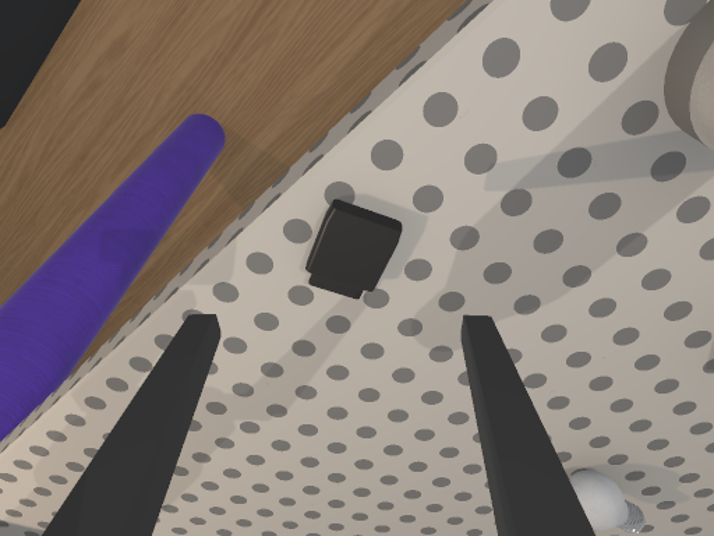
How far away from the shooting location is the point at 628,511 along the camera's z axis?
26.6 centimetres

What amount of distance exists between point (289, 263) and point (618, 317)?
147 millimetres

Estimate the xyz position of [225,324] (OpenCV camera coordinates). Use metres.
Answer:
(-0.061, 0.026, 0.213)

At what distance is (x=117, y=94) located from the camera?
889mm

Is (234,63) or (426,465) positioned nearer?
(426,465)

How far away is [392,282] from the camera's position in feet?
0.642

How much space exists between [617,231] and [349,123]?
0.364 ft

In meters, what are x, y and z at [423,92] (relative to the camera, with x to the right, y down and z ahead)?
(0.022, -0.057, 0.149)

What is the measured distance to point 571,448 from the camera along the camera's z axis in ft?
0.868

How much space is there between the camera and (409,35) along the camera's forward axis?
815 mm

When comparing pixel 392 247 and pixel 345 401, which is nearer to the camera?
pixel 392 247

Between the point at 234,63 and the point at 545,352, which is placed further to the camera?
the point at 234,63

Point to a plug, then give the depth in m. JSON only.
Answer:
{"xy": [352, 249], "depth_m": 0.176}

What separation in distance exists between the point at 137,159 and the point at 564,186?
986 mm

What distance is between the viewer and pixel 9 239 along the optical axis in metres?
1.098

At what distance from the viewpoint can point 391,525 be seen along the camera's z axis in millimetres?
326

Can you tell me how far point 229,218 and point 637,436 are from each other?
3.063 ft

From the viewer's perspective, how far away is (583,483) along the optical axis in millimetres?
261

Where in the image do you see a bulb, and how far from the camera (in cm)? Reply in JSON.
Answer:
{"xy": [605, 503], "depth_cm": 25.2}
